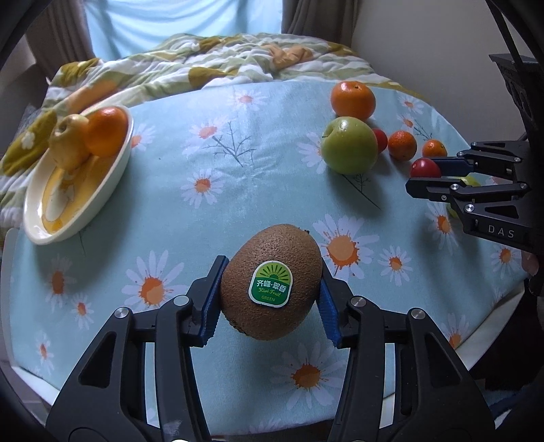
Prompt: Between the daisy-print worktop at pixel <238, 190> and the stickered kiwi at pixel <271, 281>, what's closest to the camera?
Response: That would be the stickered kiwi.

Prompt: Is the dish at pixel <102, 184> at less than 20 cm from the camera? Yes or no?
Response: yes

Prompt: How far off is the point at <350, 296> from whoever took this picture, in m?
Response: 0.082 m, roughly.

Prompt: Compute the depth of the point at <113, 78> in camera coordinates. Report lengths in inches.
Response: The point at <113, 78> sits about 20.4 in away.

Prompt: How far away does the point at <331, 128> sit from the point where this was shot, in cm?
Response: Around 17.2 cm.

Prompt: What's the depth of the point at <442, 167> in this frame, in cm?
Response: 14.2 cm from the camera.

